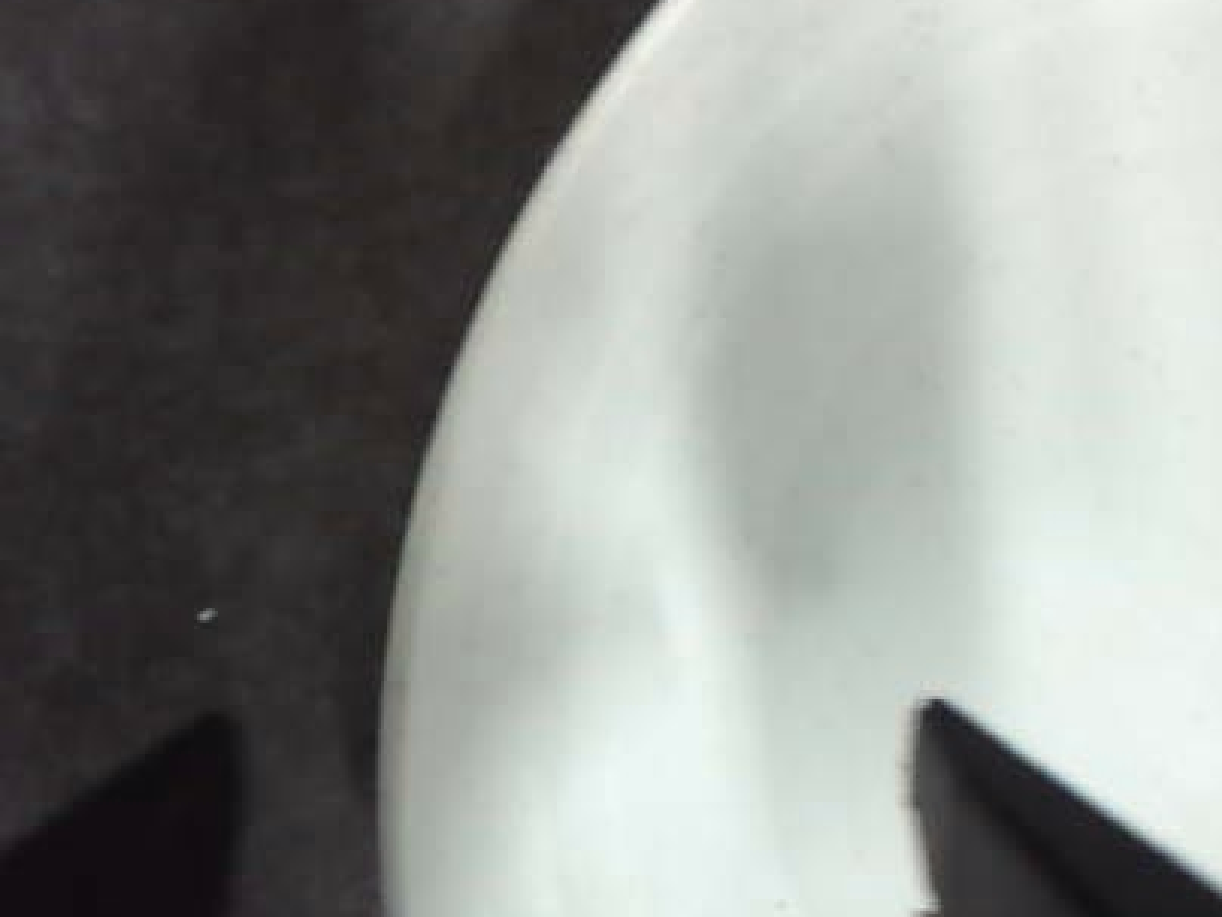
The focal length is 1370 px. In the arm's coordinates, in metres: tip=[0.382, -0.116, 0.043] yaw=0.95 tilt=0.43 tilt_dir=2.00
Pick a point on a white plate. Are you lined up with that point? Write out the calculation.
White plate: at (1002, 316)
Going straight down, the gripper lands at: (579, 736)
Error right in the picture: about 0.048 m
Error up in the picture: about 0.040 m
Picture right, in the arm's axes = (cos(yaw), sin(yaw)) = (cos(0.95), sin(0.95)) = (0.582, 0.813)
Picture up, in the arm's axes = (-sin(yaw), cos(yaw)) = (-0.813, 0.582)
Move = error right * picture right + error up * picture up = 0.048 * (0.582, 0.813) + 0.040 * (-0.813, 0.582) = (-0.005, 0.062) m
Target = tip + move = (0.382, -0.116) + (-0.005, 0.062) = (0.377, -0.054) m
Length of the move = sqrt((-0.005)^2 + 0.062^2) = 0.062 m
Lined up (within 0.02 m)? 0.062 >= 0.02, so no
